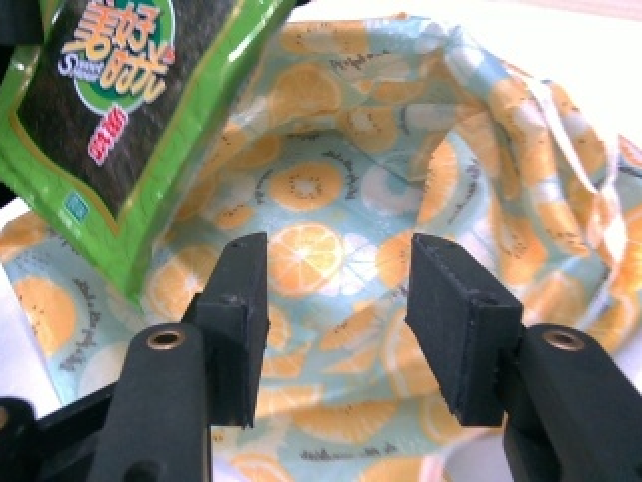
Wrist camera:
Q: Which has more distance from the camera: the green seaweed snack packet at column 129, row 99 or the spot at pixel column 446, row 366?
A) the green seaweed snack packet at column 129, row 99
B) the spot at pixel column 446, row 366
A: A
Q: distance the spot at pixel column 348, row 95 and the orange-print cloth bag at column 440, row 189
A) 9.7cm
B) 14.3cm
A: A
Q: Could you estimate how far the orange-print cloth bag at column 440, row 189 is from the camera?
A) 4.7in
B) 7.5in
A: B
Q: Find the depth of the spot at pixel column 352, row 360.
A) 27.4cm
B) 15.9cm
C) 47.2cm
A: B
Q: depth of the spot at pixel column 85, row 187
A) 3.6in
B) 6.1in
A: B
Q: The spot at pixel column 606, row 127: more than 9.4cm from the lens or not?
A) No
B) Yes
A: B
